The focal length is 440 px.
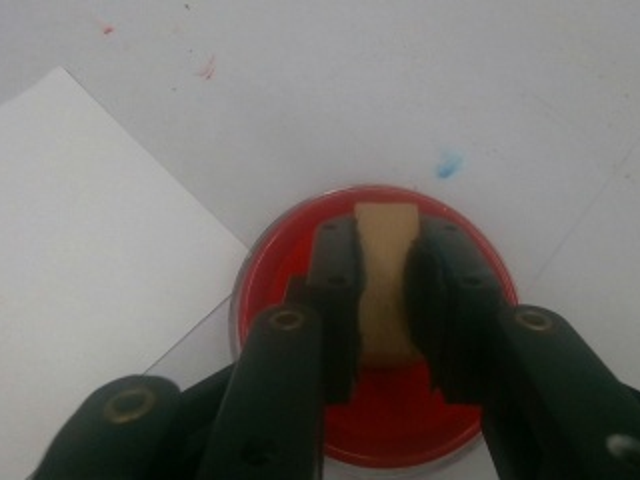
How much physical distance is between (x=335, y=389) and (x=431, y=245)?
1.40 inches

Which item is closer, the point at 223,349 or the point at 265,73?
the point at 223,349

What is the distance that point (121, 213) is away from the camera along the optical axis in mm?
141

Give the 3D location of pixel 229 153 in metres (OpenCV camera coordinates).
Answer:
(-0.031, -0.030, 0.151)

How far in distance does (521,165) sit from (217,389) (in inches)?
5.17

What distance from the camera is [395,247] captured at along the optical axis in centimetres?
9.8

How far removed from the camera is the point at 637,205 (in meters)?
0.147

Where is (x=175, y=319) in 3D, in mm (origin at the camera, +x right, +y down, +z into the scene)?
(-41, 23, 128)

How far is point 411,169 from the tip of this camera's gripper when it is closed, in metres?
0.053

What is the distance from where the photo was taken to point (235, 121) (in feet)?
0.513

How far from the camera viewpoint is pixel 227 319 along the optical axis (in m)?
0.128

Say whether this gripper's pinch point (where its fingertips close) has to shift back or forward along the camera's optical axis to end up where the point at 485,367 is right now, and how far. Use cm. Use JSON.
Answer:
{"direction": "back", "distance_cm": 3.6}

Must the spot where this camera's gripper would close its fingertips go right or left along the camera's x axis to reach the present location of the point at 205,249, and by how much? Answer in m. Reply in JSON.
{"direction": "left", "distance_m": 0.052}

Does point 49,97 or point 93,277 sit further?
point 49,97

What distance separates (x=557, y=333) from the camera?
0.067m

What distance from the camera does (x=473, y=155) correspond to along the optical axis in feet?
0.503

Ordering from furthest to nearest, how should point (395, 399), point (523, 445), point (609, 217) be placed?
1. point (609, 217)
2. point (395, 399)
3. point (523, 445)

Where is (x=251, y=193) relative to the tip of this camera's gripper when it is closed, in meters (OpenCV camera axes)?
(-0.039, -0.024, 0.034)

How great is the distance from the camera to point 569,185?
149 mm

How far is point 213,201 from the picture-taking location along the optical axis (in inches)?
5.66

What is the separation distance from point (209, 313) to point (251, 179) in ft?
0.153

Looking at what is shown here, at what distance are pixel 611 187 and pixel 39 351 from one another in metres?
0.191

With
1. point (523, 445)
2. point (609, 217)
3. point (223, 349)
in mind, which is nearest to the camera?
point (523, 445)

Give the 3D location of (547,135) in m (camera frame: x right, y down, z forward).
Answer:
(0.086, -0.040, 0.158)

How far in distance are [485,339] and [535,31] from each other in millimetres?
163

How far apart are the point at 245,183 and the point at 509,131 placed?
0.324 ft

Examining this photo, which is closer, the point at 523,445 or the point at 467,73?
the point at 523,445
